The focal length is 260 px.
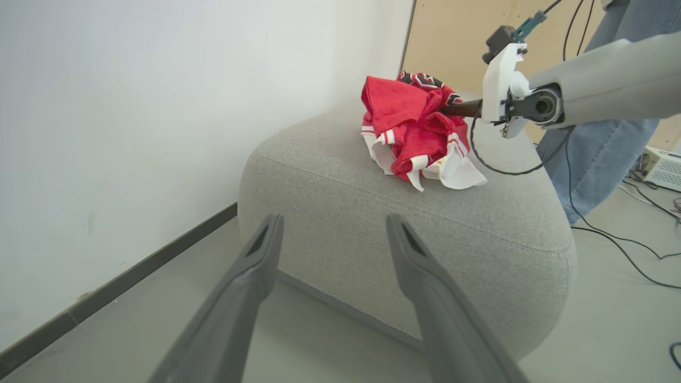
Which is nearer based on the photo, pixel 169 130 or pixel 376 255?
pixel 376 255

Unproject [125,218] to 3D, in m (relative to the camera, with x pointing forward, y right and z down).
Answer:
(0.524, -0.456, 0.034)

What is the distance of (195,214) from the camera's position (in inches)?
27.08

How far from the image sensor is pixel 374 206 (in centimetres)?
37.6

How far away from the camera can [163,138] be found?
541mm

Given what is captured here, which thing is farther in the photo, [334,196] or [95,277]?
[95,277]

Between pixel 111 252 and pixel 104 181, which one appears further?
pixel 111 252

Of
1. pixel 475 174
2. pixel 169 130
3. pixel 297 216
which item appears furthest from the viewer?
pixel 169 130

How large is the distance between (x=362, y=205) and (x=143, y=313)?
0.531 m

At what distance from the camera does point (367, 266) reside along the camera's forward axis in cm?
39.9

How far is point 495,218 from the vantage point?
341mm

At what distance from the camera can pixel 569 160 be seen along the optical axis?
828 mm

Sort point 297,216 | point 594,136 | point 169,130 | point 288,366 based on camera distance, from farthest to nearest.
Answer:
point 594,136 > point 169,130 > point 288,366 > point 297,216

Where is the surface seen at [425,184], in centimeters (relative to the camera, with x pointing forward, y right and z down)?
(37.3, 12.1, -2.6)

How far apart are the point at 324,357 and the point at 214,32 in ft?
2.406

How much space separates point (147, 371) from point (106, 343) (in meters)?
0.114

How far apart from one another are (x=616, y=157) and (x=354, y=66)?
1.048 metres

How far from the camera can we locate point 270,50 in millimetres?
719

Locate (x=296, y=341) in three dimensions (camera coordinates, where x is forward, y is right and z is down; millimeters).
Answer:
(524, -95, 287)

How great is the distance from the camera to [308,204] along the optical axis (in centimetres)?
41.1

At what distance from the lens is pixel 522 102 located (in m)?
0.310

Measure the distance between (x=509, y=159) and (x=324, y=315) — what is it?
0.496 m

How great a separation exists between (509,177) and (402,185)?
0.181 metres
